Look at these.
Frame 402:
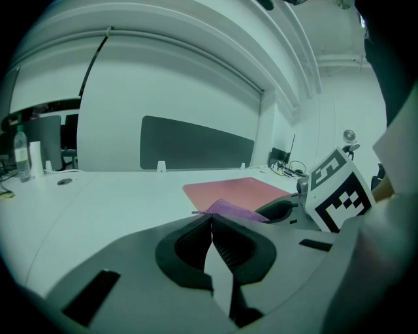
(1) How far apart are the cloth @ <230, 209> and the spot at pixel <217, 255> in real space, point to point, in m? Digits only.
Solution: 0.087
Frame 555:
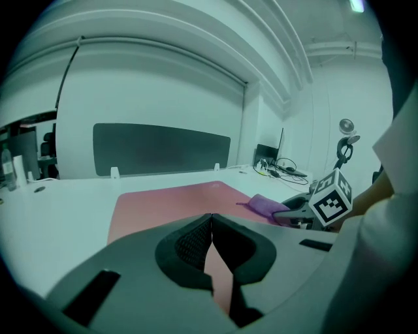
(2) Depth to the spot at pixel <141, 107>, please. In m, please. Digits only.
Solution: 0.538
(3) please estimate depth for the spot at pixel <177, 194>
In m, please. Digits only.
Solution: 0.328
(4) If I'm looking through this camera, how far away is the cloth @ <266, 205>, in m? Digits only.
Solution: 0.252
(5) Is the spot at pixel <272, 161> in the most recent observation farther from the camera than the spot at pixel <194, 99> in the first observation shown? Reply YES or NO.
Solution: YES
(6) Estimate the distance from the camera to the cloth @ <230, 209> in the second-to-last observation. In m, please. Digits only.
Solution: 0.185
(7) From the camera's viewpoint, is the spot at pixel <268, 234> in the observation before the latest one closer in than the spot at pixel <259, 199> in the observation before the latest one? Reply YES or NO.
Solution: YES
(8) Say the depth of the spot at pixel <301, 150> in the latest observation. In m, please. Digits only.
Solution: 1.338
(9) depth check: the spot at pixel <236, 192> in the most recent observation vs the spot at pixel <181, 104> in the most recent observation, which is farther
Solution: spot at pixel <181, 104> in the most recent observation
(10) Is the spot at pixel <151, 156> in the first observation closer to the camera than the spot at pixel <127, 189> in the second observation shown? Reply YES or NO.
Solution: NO
